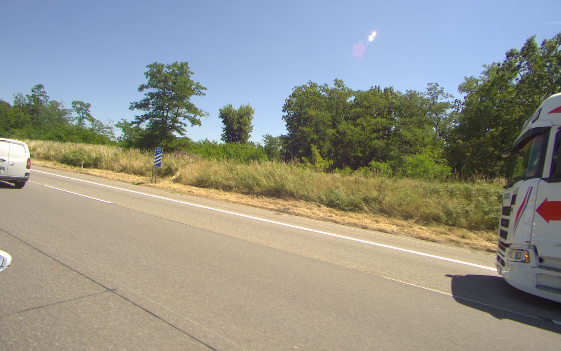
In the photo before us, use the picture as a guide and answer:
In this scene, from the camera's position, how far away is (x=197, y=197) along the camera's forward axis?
1867 cm

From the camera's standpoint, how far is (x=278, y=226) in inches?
422

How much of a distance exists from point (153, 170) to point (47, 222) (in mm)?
17348

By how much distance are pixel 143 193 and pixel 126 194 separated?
2.13 metres

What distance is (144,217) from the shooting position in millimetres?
8641

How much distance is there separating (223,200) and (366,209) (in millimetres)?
8540

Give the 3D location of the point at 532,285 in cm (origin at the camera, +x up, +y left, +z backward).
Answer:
(-221, -561, -645)

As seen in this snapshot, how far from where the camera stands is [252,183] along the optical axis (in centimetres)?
1938

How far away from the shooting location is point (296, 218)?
14.4m

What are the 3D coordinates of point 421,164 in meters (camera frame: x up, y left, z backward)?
(1.24, -9.42, -19.39)

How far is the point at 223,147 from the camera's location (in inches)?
1748

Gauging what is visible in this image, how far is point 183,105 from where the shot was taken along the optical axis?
129 ft

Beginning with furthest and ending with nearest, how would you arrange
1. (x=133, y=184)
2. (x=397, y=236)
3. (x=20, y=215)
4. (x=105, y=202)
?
(x=133, y=184) > (x=397, y=236) > (x=105, y=202) > (x=20, y=215)

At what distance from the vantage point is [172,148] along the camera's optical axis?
3780cm

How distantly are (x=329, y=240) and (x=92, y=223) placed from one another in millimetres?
6334

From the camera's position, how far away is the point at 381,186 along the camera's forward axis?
1687 cm

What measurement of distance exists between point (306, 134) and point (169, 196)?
2113cm

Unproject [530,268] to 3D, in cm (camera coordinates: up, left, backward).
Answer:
(-172, -524, -607)

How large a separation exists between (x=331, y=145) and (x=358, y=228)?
1039 inches

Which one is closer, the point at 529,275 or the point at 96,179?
the point at 529,275

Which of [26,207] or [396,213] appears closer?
[26,207]

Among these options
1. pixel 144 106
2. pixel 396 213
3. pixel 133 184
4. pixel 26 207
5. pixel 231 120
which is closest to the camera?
pixel 26 207

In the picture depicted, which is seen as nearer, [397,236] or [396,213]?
[397,236]
